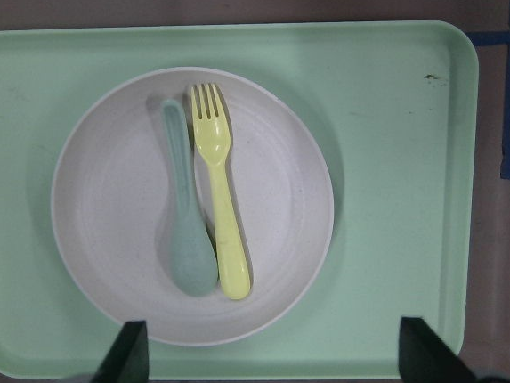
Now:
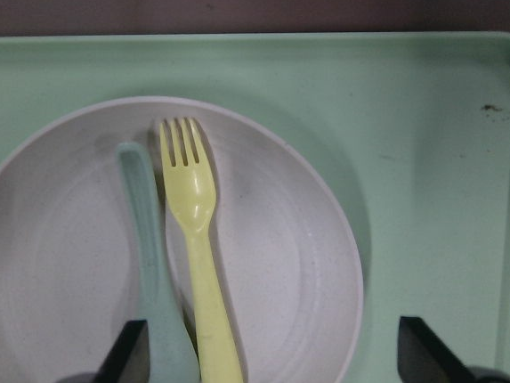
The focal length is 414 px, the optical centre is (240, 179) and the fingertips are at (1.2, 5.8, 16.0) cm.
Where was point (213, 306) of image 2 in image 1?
[228, 220]
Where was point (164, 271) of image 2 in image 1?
[193, 194]
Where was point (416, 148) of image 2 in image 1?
[377, 107]
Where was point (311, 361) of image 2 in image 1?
[299, 264]
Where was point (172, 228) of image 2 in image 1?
[198, 163]
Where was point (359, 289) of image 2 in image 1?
[331, 209]
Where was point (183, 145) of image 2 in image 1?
[207, 104]
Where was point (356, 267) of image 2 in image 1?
[329, 194]
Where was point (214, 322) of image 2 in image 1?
[228, 232]
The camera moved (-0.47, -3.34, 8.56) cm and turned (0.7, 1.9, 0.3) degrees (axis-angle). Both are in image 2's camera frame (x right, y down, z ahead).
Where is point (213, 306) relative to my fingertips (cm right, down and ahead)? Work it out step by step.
Match in image 1: (228, 220)
Lens distortion: small
Without the rotation = (228, 220) rotated by (-0.7, -1.9, -0.3) degrees = (214, 225)
Shift in y = 225 - 306 = -81 px
Pixels from centre = 225 - 179 = 46 px
Depth = (focal length * move down - pixels from centre * move ahead) / shift = (414 * (-3.34) - 46 * 8.56) / (-81) = (-1382.76 - 393.76) / (-81) = -1776.52 / (-81) = 21.9 cm
Right of the camera = (x - centre x) * depth / focal length = (213 - 240) * 21.9 / 414 = -1.4 cm
Down from the camera = (y - centre y) * depth / focal length = (306 - 179) * 21.9 / 414 = 6.7 cm
Offset = (right, down, depth) - fingertips = (-1.4, 6.7, 21.9) - (1.2, 5.8, 16.0) = (-2.6, 0.9, 5.9) cm
Between the fingers? no
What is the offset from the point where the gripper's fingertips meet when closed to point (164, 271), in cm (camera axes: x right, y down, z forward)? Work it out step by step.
Match in image 1: (193, 194)
Lens distortion: small
Without the rotation = (193, 194) rotated by (-0.7, -1.9, -0.3) degrees = (179, 199)
Shift in y = 199 - 271 = -72 px
Pixels from centre = 199 - 179 = 20 px
Depth = (focal length * move down - pixels from centre * move ahead) / shift = (414 * (-3.34) - 20 * 8.56) / (-72) = (-1382.76 - 171.2) / (-72) = -1553.96 / (-72) = 21.6 cm
Right of the camera = (x - centre x) * depth / focal length = (164 - 240) * 21.6 / 414 = -4.0 cm
Down from the camera = (y - centre y) * depth / focal length = (271 - 179) * 21.6 / 414 = 4.8 cm
Offset = (right, down, depth) - fingertips = (-4.0, 4.8, 21.6) - (1.2, 5.8, 16.0) = (-5.2, -1.0, 5.6) cm
Between the fingers? no
